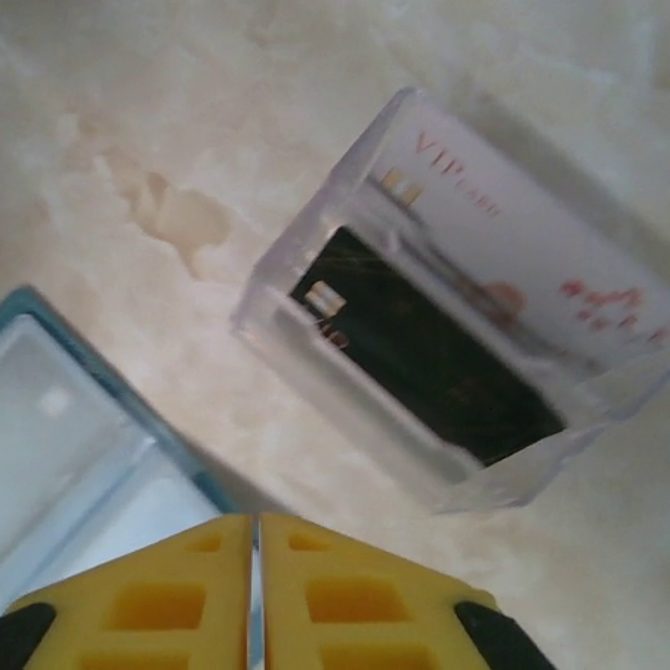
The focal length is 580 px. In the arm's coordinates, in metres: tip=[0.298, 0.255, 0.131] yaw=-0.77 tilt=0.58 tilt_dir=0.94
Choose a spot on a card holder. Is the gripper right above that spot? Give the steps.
Card holder: at (17, 448)
Spot straight below the gripper: (283, 458)
Error right in the picture ≈ -0.097 m
Error up in the picture ≈ 0.004 m
Picture right, in the arm's axes = (cos(yaw), sin(yaw)) = (cos(-0.77), sin(-0.77)) = (0.718, -0.696)
Picture up, in the arm's axes = (-sin(yaw), cos(yaw)) = (0.696, 0.718)
Move = error right · picture right + error up · picture up = -0.097 · (0.718, -0.696) + 0.004 · (0.696, 0.718) = (-0.067, 0.070) m
Target = tip + move = (0.298, 0.255) + (-0.067, 0.070) = (0.231, 0.325) m
Length of the move = √((-0.067)² + 0.070²) = 0.097 m
Lined up (within 0.02 m)? 0.097 ≥ 0.02, so no
